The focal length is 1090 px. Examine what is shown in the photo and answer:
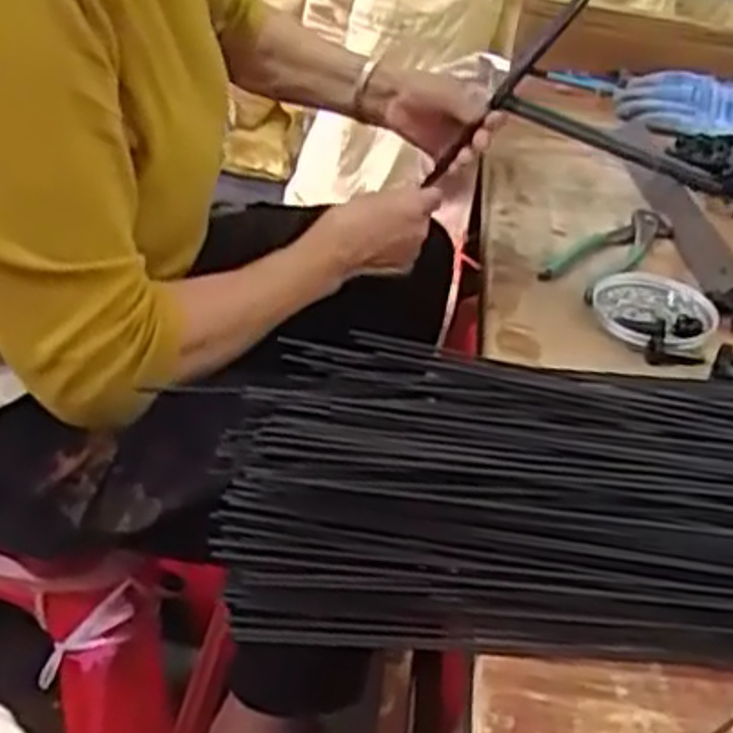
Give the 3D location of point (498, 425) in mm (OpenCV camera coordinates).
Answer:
(72, 32, 589)

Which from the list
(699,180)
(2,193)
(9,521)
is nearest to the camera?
(2,193)

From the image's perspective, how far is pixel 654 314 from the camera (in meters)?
0.773

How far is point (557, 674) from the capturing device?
50.0 centimetres

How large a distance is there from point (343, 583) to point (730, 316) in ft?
1.312

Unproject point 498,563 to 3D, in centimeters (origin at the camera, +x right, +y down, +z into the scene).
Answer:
(6.4, 9.5, 52.5)

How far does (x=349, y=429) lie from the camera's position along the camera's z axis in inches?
22.50

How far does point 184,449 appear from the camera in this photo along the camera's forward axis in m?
0.842

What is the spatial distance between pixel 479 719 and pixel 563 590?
0.075 meters

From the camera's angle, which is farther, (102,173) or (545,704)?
(102,173)

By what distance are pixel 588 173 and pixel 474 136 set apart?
0.170 metres

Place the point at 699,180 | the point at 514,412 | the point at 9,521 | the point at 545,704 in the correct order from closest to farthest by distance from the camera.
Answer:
the point at 545,704 < the point at 514,412 < the point at 9,521 < the point at 699,180

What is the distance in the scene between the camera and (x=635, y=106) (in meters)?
1.099

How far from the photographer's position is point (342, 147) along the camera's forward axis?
2.170 meters

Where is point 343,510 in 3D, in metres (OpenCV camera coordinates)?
(-0.010, 0.069, 0.526)

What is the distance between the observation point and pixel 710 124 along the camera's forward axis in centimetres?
109.8

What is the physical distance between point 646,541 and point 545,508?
0.173ft

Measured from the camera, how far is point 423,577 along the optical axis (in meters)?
0.521

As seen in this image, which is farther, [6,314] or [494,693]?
[6,314]

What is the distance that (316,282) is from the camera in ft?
2.862

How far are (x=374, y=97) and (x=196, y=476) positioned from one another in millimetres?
374

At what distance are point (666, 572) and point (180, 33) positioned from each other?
57.2 centimetres

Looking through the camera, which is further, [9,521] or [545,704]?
[9,521]
